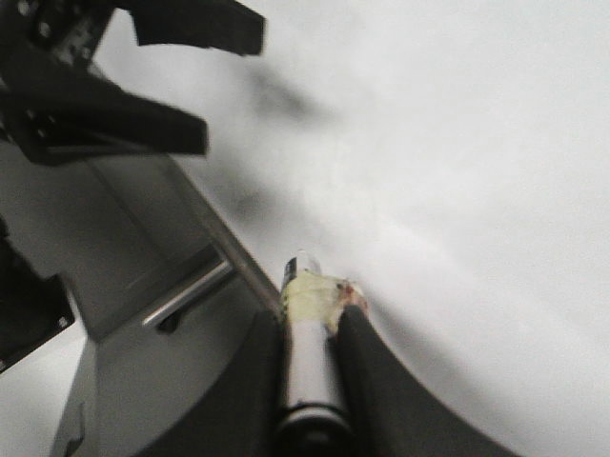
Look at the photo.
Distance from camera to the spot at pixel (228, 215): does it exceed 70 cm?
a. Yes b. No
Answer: b
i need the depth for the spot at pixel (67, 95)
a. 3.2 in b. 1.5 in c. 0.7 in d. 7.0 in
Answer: d
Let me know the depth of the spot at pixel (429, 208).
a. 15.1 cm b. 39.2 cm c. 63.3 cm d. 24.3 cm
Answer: d
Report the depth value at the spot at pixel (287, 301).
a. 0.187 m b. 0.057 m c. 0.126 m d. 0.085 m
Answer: c
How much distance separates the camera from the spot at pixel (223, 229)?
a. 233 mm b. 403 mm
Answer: b
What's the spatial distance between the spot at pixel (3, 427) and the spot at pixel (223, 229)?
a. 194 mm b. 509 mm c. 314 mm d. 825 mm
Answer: c
